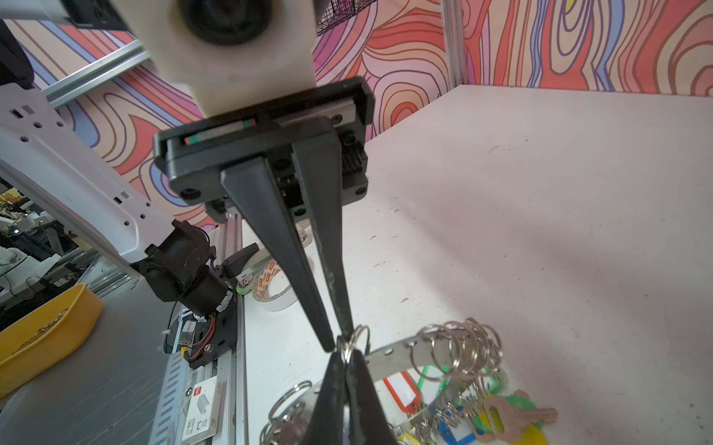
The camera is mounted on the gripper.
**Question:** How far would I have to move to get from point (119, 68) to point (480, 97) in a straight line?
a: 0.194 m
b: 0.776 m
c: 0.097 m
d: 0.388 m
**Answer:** b

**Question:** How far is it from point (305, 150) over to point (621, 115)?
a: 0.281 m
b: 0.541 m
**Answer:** b

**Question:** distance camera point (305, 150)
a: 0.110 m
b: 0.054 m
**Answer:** a

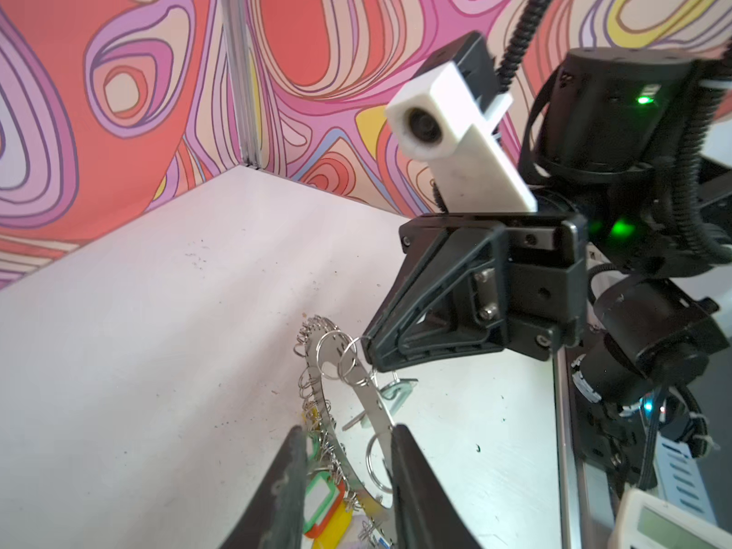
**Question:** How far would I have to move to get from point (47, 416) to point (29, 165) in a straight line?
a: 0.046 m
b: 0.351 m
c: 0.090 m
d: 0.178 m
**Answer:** b

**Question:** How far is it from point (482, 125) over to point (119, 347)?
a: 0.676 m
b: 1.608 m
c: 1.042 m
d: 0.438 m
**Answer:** d

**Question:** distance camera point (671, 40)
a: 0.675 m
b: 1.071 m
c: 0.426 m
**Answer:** c

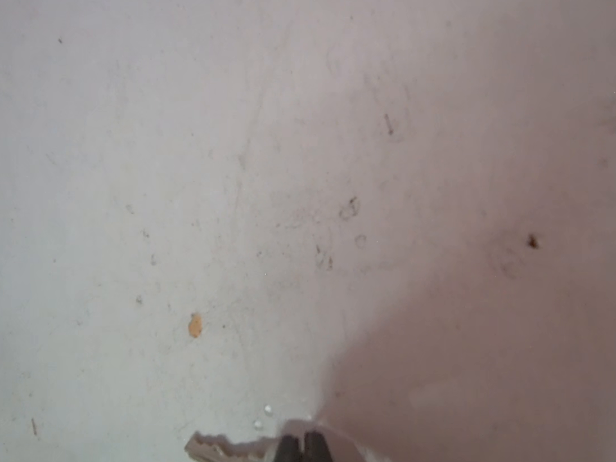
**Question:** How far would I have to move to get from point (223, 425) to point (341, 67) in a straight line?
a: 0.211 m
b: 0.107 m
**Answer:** b

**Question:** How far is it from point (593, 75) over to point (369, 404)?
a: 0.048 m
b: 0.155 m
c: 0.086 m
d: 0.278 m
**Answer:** c

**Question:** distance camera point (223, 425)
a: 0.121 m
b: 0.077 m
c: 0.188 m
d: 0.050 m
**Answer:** a

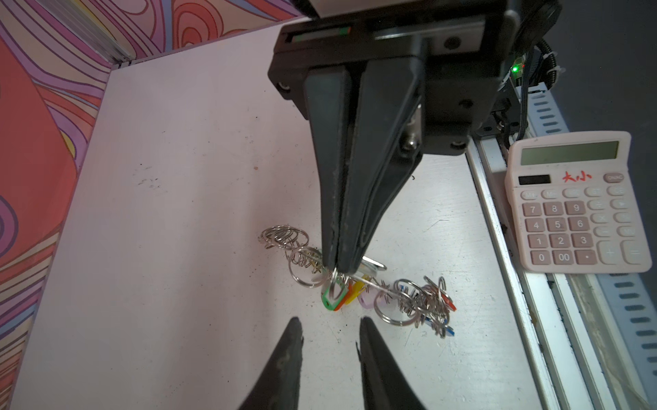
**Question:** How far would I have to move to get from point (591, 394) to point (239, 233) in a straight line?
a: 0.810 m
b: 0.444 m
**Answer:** b

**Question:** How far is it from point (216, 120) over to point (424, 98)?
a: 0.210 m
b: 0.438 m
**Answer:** b

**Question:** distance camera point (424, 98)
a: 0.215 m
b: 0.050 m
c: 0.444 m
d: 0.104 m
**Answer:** d

